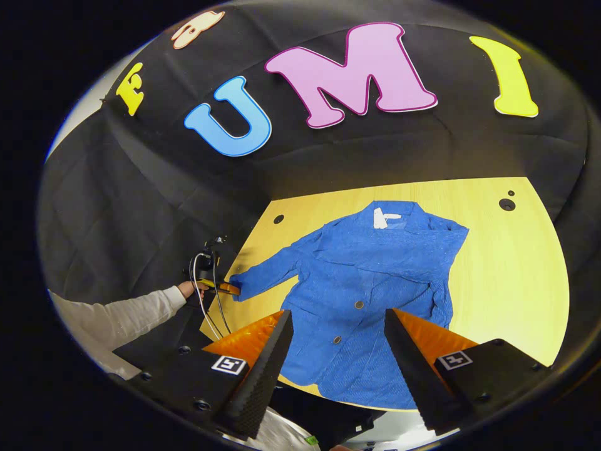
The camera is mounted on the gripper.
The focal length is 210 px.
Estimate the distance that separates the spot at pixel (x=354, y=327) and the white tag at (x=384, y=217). Approx. 363mm.
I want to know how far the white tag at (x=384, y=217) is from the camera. Approx. 557mm.
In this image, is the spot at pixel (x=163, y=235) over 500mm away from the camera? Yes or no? Yes.
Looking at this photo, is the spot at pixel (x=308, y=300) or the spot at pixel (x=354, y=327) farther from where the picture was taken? The spot at pixel (x=308, y=300).
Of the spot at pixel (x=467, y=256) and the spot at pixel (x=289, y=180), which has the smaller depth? The spot at pixel (x=467, y=256).
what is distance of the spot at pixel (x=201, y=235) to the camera Approx. 1057mm.
